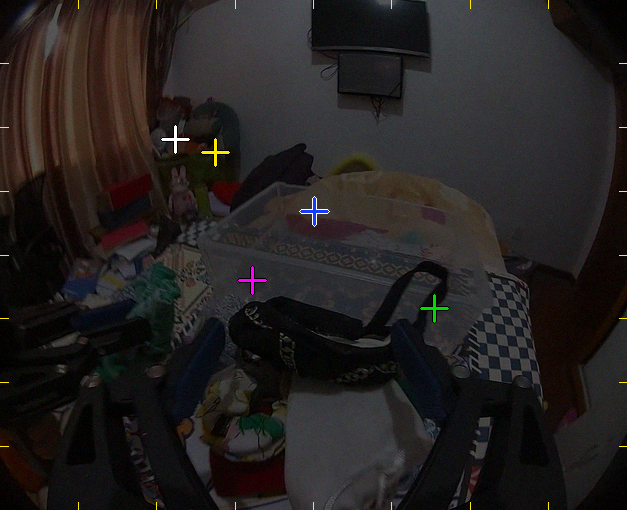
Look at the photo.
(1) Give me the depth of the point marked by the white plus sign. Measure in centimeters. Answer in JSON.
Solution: {"value_cm": 143.8}
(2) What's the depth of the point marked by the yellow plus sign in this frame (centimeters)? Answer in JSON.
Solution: {"value_cm": 151.9}
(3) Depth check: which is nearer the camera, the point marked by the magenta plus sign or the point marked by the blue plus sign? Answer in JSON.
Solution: {"value": "point marked by the magenta plus sign"}
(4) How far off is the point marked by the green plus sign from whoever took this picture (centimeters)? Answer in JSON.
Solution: {"value_cm": 15.5}
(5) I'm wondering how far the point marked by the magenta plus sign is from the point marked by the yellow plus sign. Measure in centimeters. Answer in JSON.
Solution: {"value_cm": 163.6}
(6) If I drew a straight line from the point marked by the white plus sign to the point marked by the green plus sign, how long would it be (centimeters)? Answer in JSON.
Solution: {"value_cm": 190.9}
